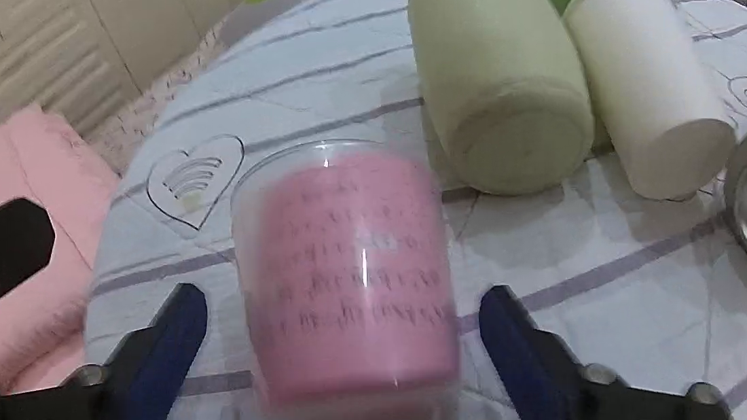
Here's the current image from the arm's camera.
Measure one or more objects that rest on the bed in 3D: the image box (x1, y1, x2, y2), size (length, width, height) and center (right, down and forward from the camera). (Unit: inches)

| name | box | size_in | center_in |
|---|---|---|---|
| pink plastic cup | [232, 141, 459, 419] | [2.6, 2.3, 2.4] | [-0.2, 1.1, 4.7] |

